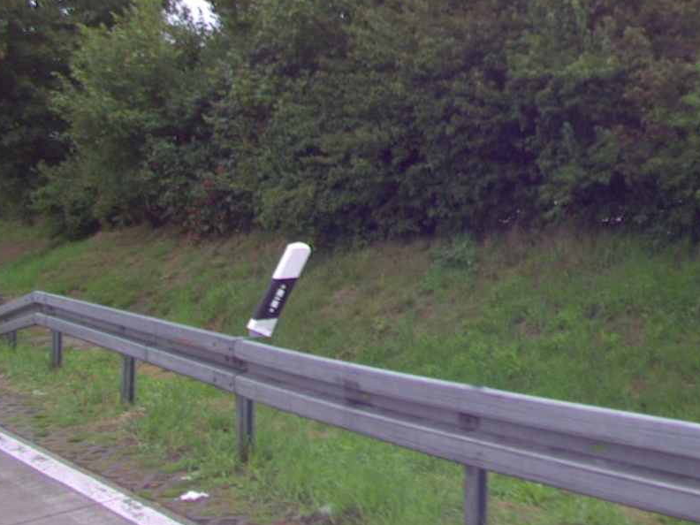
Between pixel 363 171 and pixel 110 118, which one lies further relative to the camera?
pixel 110 118

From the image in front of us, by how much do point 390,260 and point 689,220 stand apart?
3740 mm

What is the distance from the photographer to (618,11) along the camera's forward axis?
28.0 feet

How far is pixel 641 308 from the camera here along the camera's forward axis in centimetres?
727

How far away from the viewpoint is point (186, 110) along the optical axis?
49.6ft

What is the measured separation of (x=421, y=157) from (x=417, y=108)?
948 millimetres

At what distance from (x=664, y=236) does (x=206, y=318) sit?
6294mm

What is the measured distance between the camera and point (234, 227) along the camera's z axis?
15.0 m

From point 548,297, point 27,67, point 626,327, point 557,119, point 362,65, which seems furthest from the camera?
point 27,67

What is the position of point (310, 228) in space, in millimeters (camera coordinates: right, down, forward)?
(-496, -441, 11832)

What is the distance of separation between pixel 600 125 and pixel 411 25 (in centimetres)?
261

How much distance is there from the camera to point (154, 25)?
55.5ft

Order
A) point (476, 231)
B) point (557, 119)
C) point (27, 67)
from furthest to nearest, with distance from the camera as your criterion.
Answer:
point (27, 67) → point (476, 231) → point (557, 119)

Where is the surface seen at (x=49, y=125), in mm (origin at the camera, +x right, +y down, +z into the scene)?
(-6963, -3148, 21648)

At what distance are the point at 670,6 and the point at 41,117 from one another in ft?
52.7

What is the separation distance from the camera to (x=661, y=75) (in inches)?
289

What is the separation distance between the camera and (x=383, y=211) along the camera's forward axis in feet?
37.3

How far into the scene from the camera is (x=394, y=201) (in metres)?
11.0

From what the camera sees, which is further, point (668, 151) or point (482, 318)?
point (482, 318)

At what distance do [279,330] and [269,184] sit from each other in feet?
9.77

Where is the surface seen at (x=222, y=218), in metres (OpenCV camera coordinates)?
(-2.01, -0.70, 14.57)

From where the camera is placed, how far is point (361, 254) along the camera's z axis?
36.7ft
